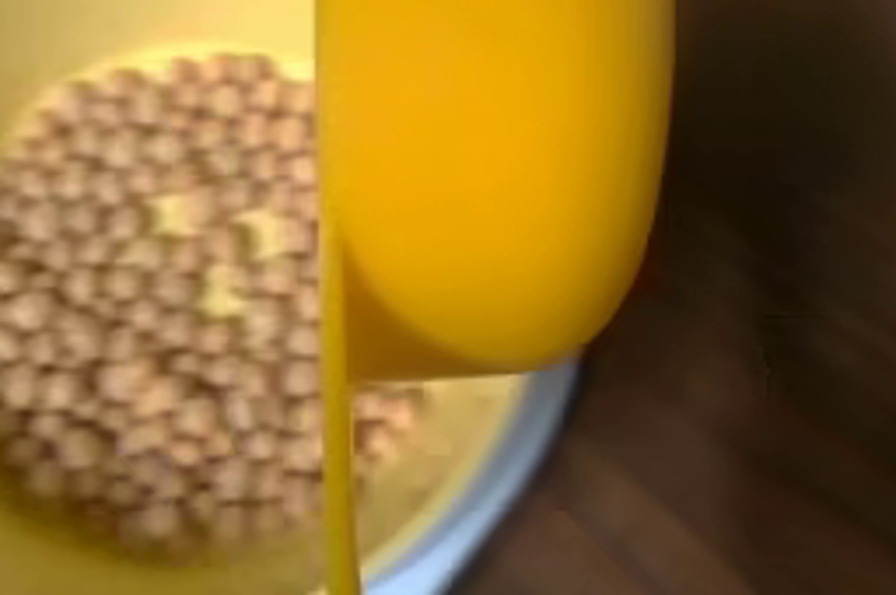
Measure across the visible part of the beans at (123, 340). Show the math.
Real span: about 8.5 cm
Edges: (117, 63), (129, 542)
Span in the image = sqrt((129 - 117)^2 + (542 - 63)^2) = 479 px
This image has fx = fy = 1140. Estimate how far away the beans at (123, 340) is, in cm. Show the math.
Depth = focal length * real span / span in the image = 1140 * 8.5 / 479 = 20.2 cm
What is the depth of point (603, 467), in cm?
23.4
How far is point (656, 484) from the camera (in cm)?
23.3
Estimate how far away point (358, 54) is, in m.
0.10
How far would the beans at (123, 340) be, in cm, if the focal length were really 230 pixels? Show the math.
Depth = focal length * real span / span in the image = 230 * 8.5 / 479 = 4.1 cm
